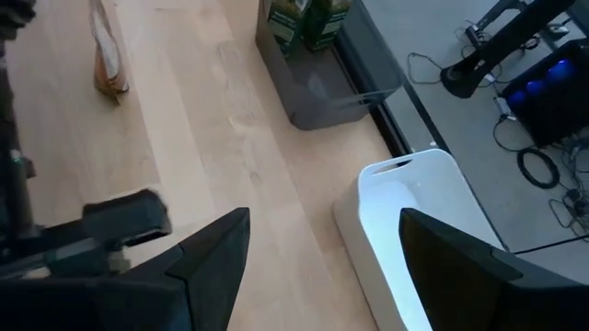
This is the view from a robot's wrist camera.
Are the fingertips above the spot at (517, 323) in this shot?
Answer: Yes.
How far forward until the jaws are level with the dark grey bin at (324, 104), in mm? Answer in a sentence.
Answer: In the pointing direction, the distance still to close between the jaws and the dark grey bin at (324, 104) is 250 mm.
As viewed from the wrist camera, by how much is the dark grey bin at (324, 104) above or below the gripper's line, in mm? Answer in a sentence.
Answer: The TCP, moving up or down in the tool frame to center on the dark grey bin at (324, 104), needs to go 3 mm up.
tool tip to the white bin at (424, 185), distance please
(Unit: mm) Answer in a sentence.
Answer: The white bin at (424, 185) is located 308 mm from the end effector's fingertips.
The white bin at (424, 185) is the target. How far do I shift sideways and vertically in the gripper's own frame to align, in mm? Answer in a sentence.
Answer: It's 152 mm right and 98 mm down in the gripper's frame.
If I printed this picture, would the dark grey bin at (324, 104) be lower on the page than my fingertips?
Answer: No.
